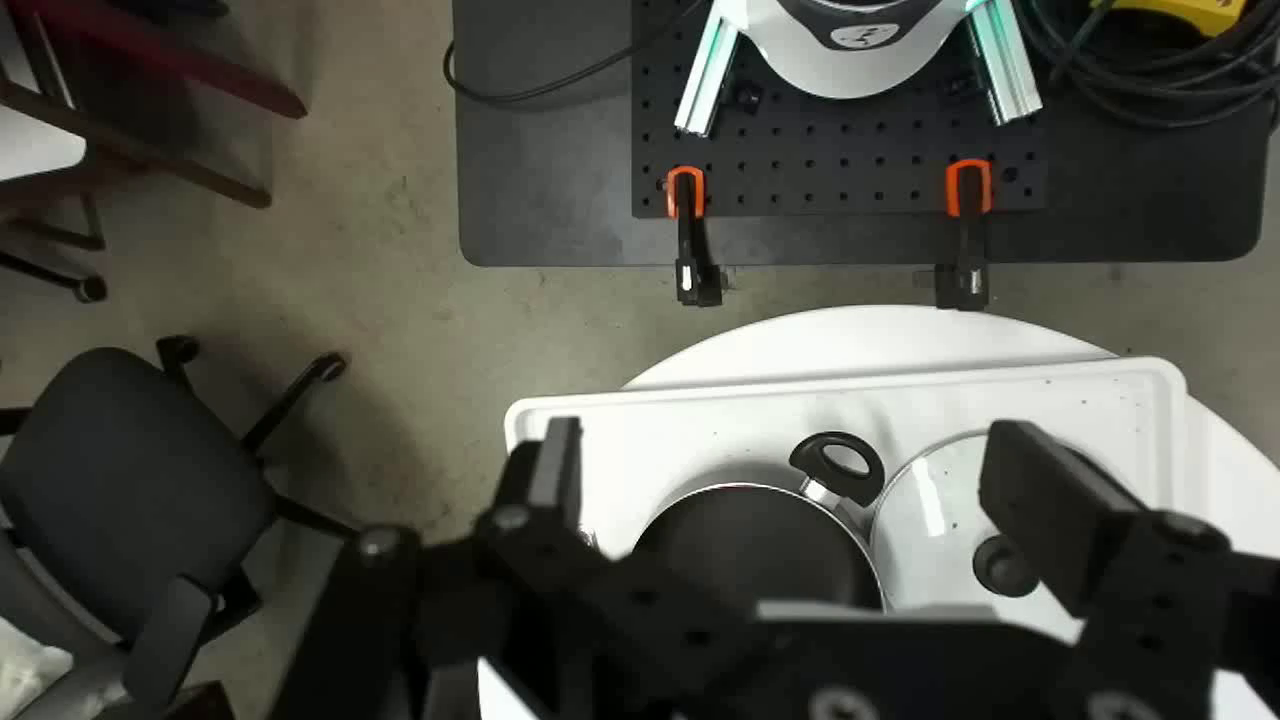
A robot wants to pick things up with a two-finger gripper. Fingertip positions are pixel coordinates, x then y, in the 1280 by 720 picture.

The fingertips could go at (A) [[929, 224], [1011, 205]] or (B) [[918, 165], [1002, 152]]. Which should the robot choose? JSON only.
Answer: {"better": "A", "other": "off_balance"}

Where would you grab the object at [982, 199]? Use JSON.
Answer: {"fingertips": [[942, 239], [996, 233]]}

